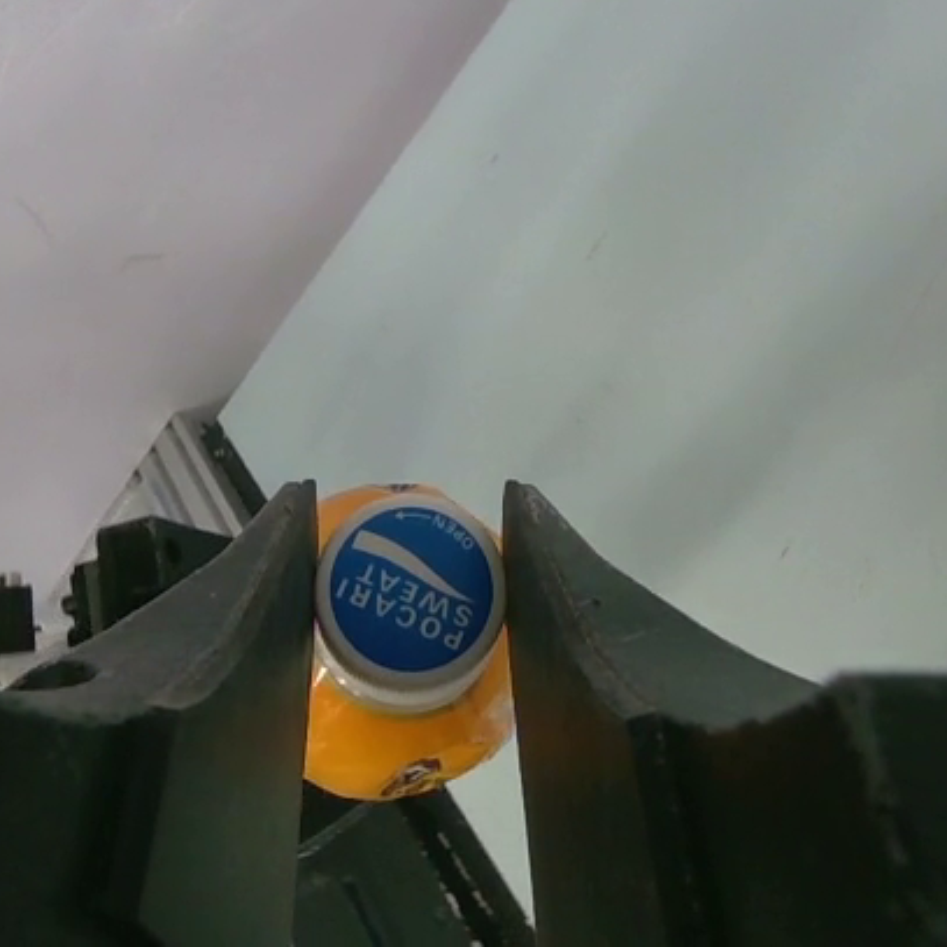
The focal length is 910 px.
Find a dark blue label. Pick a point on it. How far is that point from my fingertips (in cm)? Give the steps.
Where the fingertips would meet: at (412, 497), depth ~ 14.9 cm
Dark blue label: at (413, 573), depth ~ 12.9 cm
Forward = object depth - fingertip depth = 12.9 - 14.9 = -2.0 cm
Right of the fingertips ~ 0.0 cm
Down from the fingertips ~ 0.8 cm
Total distance = sqrt(forward**2 + right**2 + down**2) = sqrt((-2.0)**2 + 0.0**2 + 0.8**2) = 2.2 cm
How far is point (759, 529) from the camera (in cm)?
47.0
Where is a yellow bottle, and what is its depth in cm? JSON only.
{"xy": [413, 685], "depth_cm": 12.3}
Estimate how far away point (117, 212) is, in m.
0.748
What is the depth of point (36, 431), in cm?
81.6
